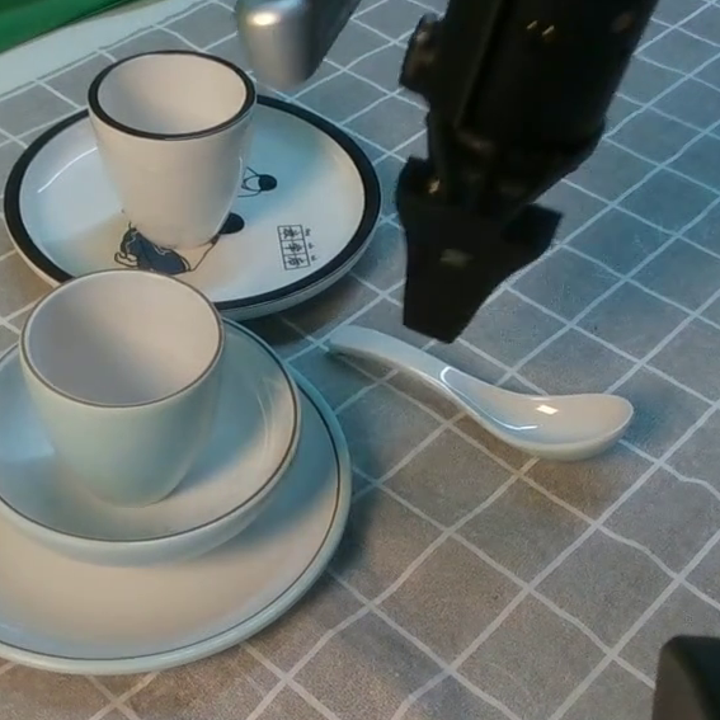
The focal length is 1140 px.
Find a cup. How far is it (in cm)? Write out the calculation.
Location: (170, 97)
Endpoints: (172, 51), (172, 248)
Size in the image = 248 - 51 = 197 px
Real size ≈ 9.3 cm
Depth = focal length * real size / size in the image = 1140 * 9.3 / 197 = 53.8 cm
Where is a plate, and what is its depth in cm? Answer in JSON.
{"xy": [300, 224], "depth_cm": 59.5}
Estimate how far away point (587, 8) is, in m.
0.328
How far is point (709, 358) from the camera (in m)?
0.542
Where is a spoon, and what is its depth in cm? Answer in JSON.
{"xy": [565, 427], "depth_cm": 49.3}
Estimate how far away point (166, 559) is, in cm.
41.4
